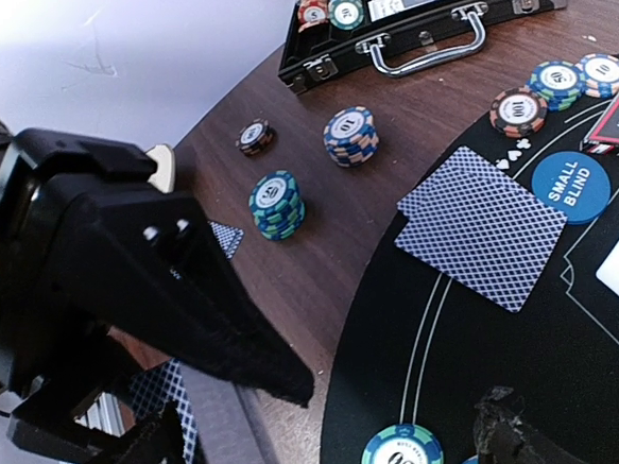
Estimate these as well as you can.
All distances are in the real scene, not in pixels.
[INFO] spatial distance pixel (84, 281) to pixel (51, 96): 47 cm.
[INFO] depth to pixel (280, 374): 9 cm.
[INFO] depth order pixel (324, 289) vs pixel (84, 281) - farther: Pixel (324, 289).
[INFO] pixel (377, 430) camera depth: 16 cm.
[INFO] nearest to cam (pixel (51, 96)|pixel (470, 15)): Pixel (470, 15).
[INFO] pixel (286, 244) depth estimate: 27 cm.
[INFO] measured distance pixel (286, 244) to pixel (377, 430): 15 cm.
